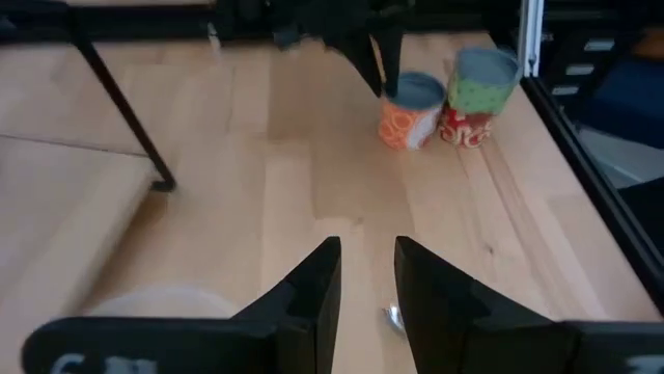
**To center the gripper on the orange can, go left or right?**
right

**How far in front of the end effector tip, along its axis, is the orange can? Give it in cm. Just the number.**
23.7

**tell me up or down in the wrist image to point at the orange can**
up

